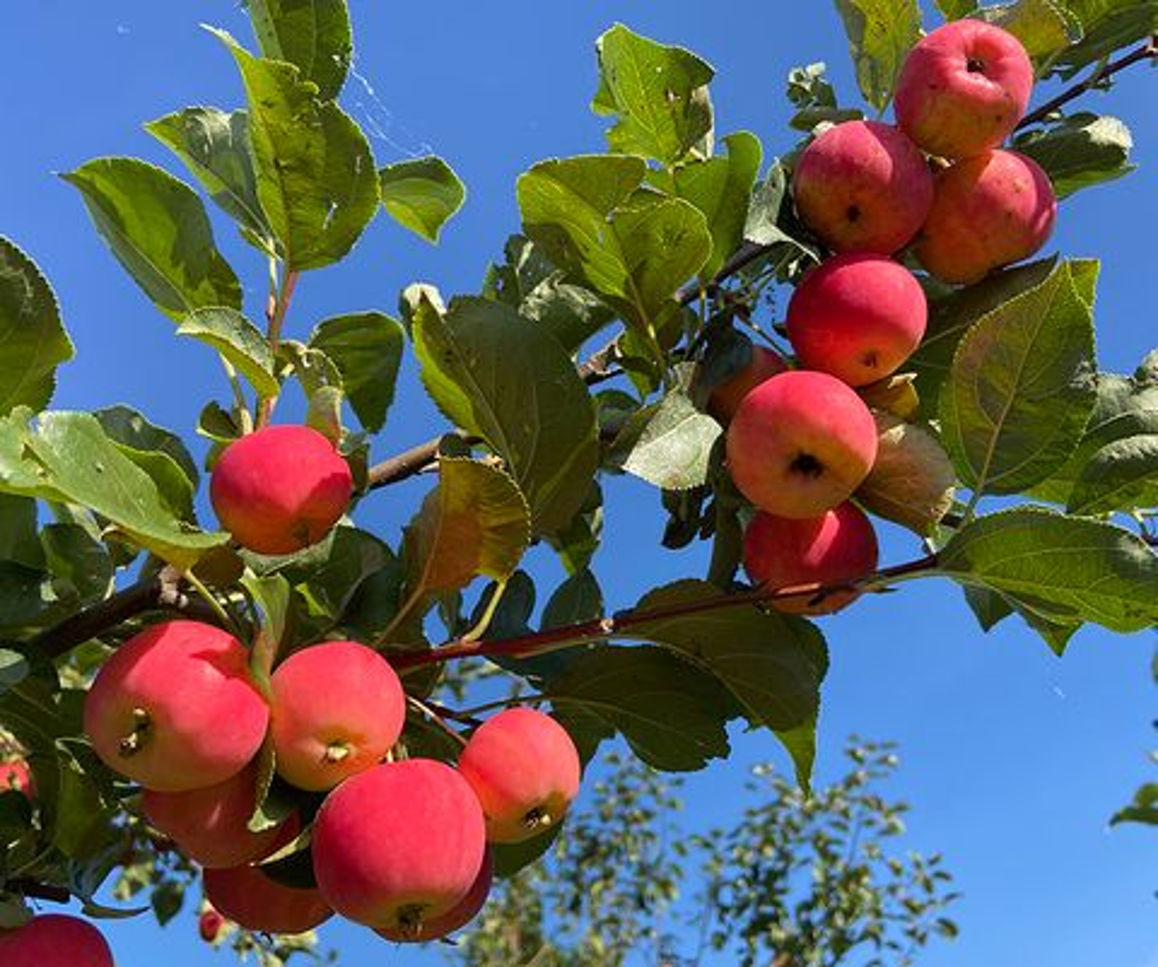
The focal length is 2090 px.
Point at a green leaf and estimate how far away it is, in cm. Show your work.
Pixel: (512, 399)
Endpoints: (425, 290), (585, 497)
Size in pixels = sqrt((585 - 425)^2 + (497 - 290)^2) = 262 px
True size ≈ 8.0 cm
Distance = focal length * true size / size in pixels = 2090 * 8.0 / 262 = 63.8 cm
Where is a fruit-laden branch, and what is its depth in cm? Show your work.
Pixel: (654, 613)
Endpoints: (394, 666), (934, 565)
Size in pixels = sqrt((934 - 394)^2 + (666 - 565)^2) = 549 px
True size ≈ 16.9 cm
Distance = focal length * true size / size in pixels = 2090 * 16.9 / 549 = 64.3 cm
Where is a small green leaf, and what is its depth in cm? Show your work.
Pixel: (305, 162)
Endpoints: (223, 32), (341, 256)
Size in pixels = sqrt((341 - 223)^2 + (256 - 32)^2) = 253 px
True size ≈ 8.1 cm
Distance = focal length * true size / size in pixels = 2090 * 8.1 / 253 = 66.9 cm
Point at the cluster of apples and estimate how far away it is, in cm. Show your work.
Pixel: (876, 295)
Endpoints: (756, 579), (987, 25)
Size in pixels = sqrt((987 - 756)^2 + (579 - 25)^2) = 600 px
True size ≈ 19.2 cm
Distance = focal length * true size / size in pixels = 2090 * 19.2 / 600 = 66.9 cm
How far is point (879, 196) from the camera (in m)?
0.667
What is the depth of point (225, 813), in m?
0.588
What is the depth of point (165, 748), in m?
0.568
